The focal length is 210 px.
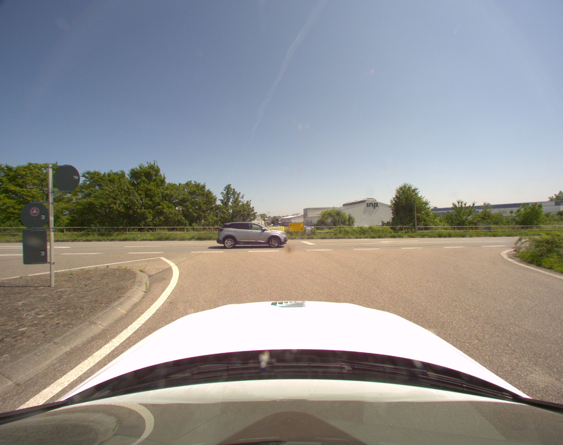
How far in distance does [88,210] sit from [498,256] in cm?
3476

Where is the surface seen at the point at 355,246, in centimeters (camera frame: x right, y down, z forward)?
(456, 162, 1380)

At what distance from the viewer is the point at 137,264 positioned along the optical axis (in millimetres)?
7840

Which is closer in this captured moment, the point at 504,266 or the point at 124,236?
the point at 504,266

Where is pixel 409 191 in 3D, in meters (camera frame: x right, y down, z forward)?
(16.71, -3.99, 28.32)

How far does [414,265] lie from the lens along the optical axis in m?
7.33

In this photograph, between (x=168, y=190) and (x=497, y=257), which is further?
(x=168, y=190)

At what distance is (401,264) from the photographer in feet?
24.5

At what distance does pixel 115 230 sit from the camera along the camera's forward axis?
2347 centimetres

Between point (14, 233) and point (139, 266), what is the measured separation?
26853mm

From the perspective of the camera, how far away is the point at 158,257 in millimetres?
9255

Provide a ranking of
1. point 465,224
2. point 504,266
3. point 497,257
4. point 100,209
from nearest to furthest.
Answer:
1. point 504,266
2. point 497,257
3. point 100,209
4. point 465,224

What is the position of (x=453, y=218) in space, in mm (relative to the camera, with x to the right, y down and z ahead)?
(24880, -409, 31106)

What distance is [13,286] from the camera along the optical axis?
4.57 m

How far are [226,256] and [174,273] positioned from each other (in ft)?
11.3

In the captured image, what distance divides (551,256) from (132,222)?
32.1 meters

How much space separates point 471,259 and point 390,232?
19710 mm

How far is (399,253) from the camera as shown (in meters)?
10.1

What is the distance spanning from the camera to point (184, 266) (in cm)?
727

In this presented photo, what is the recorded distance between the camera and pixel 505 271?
6288mm

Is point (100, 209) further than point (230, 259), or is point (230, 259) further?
point (100, 209)

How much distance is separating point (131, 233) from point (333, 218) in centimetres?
2883

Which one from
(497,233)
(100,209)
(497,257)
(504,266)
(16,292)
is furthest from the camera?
(497,233)
